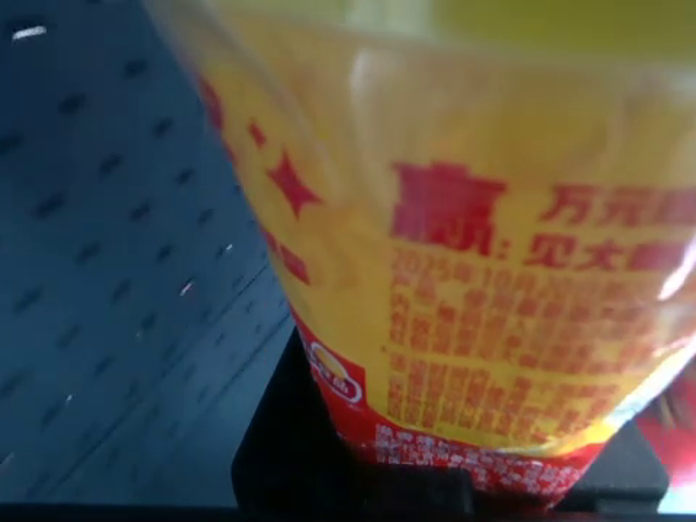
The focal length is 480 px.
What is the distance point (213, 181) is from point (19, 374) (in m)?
0.106

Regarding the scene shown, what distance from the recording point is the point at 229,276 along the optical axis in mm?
260

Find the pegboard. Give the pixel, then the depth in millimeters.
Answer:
(50, 218), 169 millimeters

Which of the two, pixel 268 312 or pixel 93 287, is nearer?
pixel 93 287

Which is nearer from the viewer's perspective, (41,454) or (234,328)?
(41,454)

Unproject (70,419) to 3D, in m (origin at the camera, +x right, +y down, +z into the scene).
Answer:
(-0.118, 0.068, 0.210)

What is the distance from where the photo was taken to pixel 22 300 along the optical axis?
0.173 m

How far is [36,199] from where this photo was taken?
16.3 cm

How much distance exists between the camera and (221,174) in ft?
0.742

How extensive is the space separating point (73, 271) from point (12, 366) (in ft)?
0.127

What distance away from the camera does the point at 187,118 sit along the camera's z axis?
0.198 metres

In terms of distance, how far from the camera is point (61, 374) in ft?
0.647

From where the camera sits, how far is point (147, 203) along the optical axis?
0.199 meters

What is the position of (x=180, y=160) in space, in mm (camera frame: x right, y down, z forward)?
(-69, -42, 204)

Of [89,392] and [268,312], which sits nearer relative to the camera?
[89,392]

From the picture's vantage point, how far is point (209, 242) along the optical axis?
0.780 feet

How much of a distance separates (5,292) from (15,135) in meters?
0.053

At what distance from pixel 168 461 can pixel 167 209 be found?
15.7 centimetres
